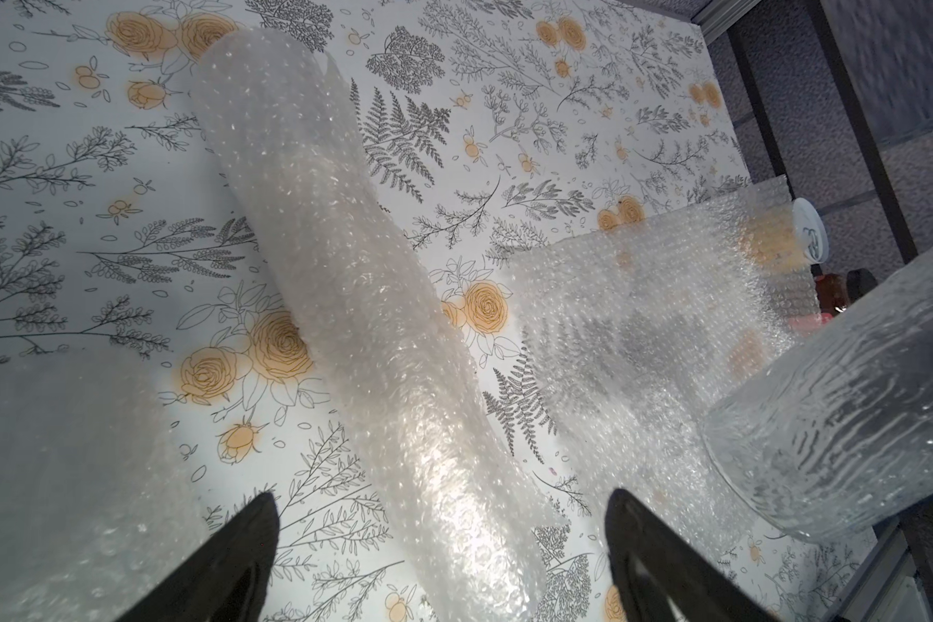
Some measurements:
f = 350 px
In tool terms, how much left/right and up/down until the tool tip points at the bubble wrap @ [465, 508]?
1.4 centimetres to the right; 7.2 centimetres down

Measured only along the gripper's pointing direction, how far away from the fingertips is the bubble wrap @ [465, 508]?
5.0 centimetres

